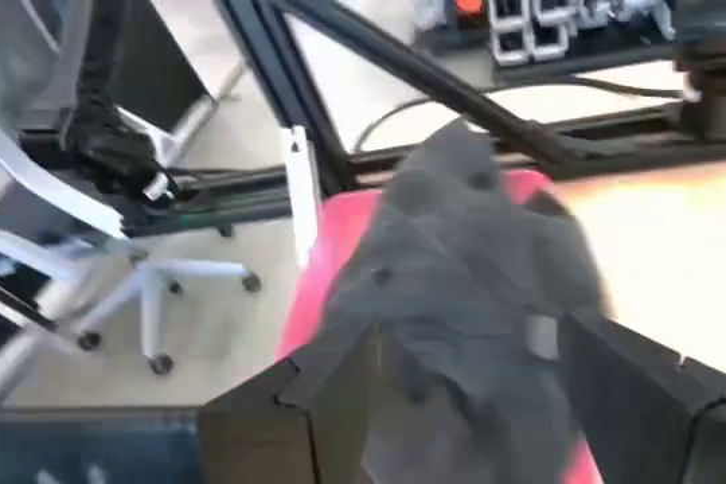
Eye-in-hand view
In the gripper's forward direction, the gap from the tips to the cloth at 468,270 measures 2.3 inches.
